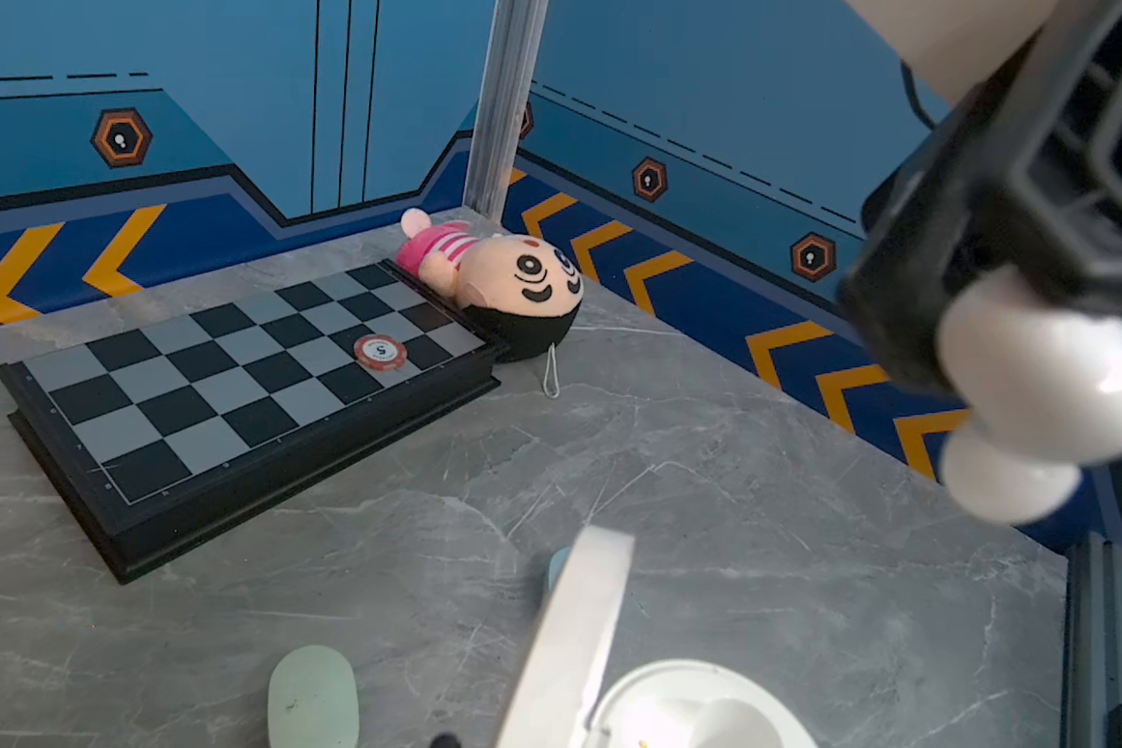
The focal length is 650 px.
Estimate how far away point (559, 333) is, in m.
0.572
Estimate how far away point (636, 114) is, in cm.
73.4
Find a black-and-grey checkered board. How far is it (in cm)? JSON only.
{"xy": [183, 392], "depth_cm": 41.8}
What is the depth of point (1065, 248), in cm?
6.7
